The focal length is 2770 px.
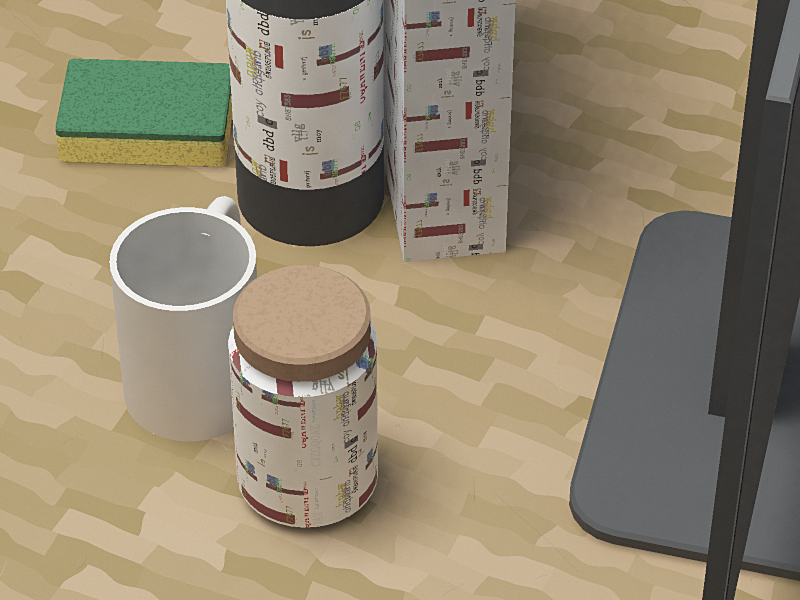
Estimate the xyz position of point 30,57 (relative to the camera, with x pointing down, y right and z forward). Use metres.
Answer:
(-0.132, -0.201, 1.511)

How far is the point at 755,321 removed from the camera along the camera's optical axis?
927 mm

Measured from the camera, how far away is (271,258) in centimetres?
140.4

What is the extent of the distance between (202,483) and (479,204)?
8.02 inches

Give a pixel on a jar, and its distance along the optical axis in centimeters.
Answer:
(304, 396), 121.0 centimeters

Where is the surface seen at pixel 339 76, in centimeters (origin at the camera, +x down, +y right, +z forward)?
(-10.7, -2.9, 133.3)

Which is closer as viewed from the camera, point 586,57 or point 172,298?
point 172,298

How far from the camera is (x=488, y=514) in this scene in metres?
1.287

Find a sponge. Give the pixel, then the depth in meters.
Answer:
(145, 112), 1.444 meters

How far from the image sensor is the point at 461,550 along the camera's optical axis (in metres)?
1.272

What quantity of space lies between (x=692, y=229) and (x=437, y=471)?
201 mm

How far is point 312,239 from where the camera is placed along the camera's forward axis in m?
1.406

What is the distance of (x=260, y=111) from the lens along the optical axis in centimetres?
135.3

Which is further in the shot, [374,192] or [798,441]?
[374,192]

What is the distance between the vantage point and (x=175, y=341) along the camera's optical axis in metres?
1.268

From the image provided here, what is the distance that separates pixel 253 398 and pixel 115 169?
0.267m

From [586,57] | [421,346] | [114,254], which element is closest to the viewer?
[114,254]

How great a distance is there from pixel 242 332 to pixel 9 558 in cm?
16.3

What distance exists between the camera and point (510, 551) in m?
1.272
